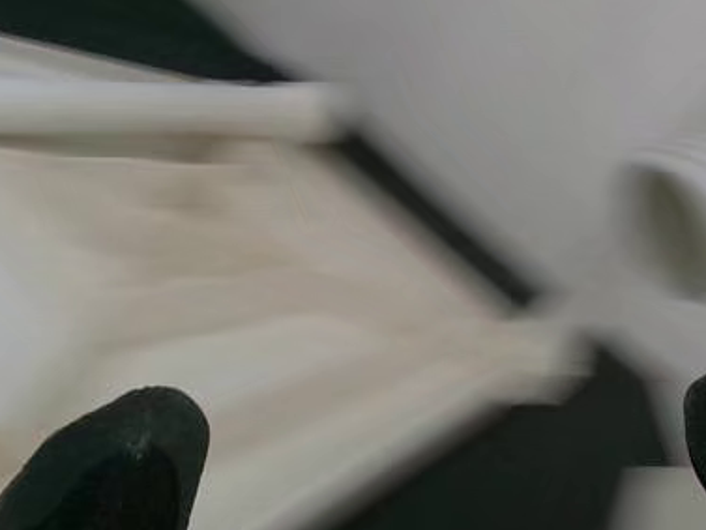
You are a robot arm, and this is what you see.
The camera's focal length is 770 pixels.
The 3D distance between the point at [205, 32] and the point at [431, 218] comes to 12.9 inches.
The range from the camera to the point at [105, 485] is 2.8 inches.
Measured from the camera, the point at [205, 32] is 34.9 inches away.
